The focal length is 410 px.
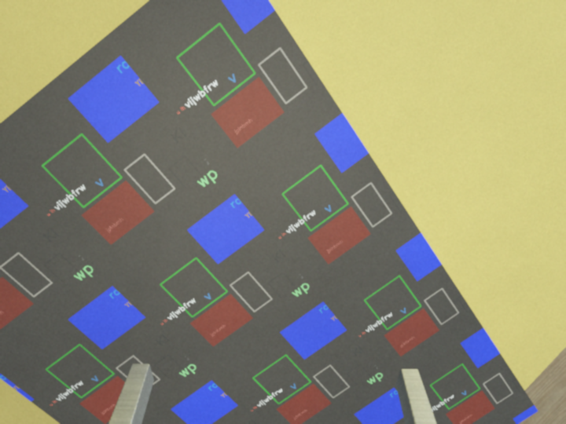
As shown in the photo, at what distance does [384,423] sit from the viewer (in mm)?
182

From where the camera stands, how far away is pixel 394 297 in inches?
6.38

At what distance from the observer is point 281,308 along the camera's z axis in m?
0.157

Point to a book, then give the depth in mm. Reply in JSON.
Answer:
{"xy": [221, 242], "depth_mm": 146}

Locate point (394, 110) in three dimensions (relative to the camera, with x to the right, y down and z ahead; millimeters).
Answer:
(44, -40, 162)

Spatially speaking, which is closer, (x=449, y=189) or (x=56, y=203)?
(x=56, y=203)

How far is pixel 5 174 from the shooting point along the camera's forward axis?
13.0cm

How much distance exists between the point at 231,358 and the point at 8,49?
0.136 m

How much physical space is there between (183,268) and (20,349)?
0.067 metres

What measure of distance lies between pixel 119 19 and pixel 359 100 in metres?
0.090

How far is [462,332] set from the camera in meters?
0.172

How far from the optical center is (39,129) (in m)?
0.127

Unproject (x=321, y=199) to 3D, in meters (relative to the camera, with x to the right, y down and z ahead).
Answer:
(0.014, -0.005, 0.145)

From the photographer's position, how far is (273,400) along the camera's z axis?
17.0 centimetres

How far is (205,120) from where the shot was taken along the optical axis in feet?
0.433

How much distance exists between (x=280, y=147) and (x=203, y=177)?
0.028 meters

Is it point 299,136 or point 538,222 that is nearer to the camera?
point 299,136

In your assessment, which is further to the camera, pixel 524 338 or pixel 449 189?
pixel 524 338
